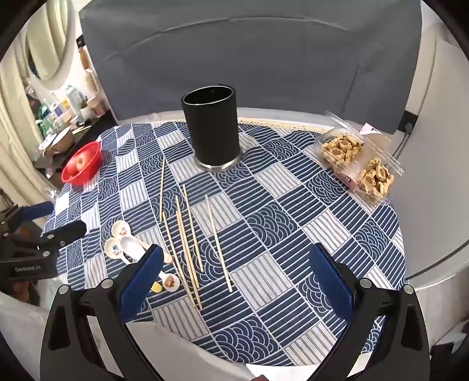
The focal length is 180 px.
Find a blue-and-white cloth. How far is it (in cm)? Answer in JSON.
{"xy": [275, 204], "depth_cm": 33.8}
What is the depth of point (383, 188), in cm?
28.8
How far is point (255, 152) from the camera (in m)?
0.426
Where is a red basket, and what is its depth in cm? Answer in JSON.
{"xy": [82, 178], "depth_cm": 39.8}
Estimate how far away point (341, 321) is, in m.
0.195
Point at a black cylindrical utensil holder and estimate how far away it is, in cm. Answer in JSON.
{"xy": [209, 107], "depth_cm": 28.3}
